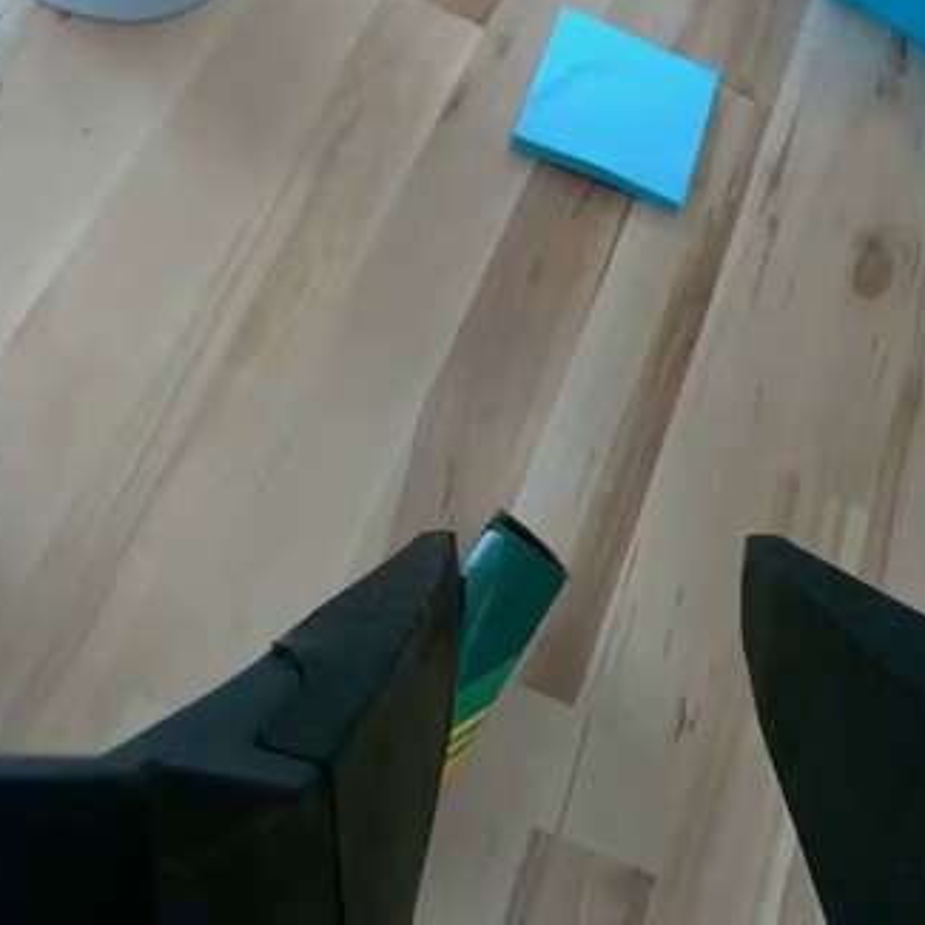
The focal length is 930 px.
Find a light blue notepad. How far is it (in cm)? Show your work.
Location: (613, 123)
Edge pixels: (536, 75), (702, 143)
Span in the image = √((702 − 536)² + (143 − 75)²) = 179 px
Physical span ≈ 7.7 cm
Depth = focal length × physical span ÷ span in the image = 930 × 7.7 ÷ 179 = 40.0 cm
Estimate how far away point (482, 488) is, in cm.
33.6
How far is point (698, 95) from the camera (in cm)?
41.0
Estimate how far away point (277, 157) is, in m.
0.36
